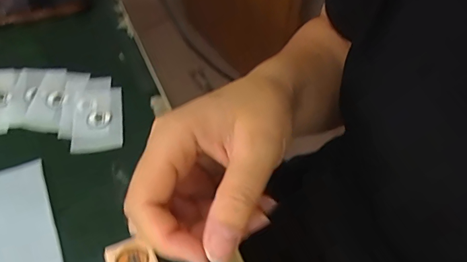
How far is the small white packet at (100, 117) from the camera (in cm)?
34.0
